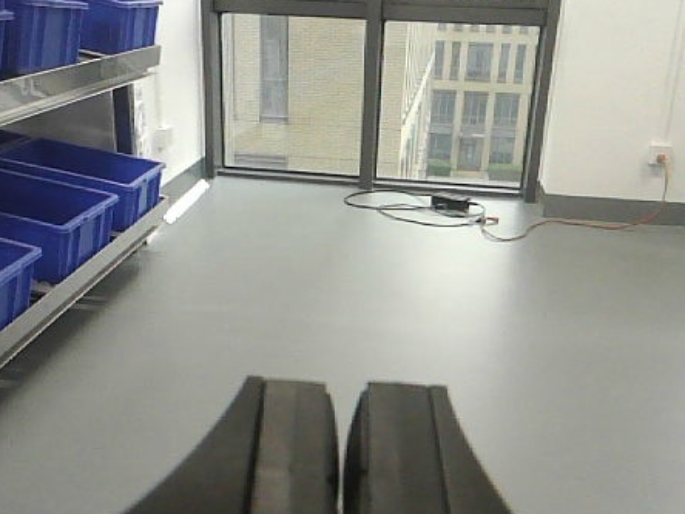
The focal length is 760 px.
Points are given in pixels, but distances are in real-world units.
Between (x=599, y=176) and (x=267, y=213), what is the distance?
4.703ft

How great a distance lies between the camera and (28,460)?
63.45 inches

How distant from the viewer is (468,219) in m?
3.268

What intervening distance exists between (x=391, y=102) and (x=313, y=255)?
42.79 inches

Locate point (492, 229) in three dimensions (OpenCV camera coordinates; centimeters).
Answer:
(62.1, -11.5, 317.6)

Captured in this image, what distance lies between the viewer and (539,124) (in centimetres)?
340.9

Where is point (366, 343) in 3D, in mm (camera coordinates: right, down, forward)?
(68, 249, 2187)

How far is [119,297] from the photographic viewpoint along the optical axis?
7.836 feet

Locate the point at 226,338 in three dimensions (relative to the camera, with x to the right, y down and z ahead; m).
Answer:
(-0.333, 0.234, 2.163)

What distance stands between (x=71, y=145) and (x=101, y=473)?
4.171 ft

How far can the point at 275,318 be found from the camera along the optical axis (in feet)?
7.536

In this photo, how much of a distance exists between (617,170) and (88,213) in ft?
7.485

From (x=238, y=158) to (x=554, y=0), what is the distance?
160.0cm

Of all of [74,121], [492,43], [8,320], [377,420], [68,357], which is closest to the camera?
[377,420]

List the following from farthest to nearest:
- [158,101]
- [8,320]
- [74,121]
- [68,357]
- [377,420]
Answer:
[158,101], [74,121], [68,357], [8,320], [377,420]

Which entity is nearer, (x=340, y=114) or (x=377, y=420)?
(x=377, y=420)

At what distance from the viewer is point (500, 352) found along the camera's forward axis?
2.188m

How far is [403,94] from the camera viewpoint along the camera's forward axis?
3.534m

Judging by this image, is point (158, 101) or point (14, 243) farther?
point (158, 101)

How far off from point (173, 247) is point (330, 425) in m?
2.779

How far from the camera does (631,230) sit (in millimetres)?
3234

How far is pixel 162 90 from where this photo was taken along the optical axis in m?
3.054

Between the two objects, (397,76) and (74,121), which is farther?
(397,76)
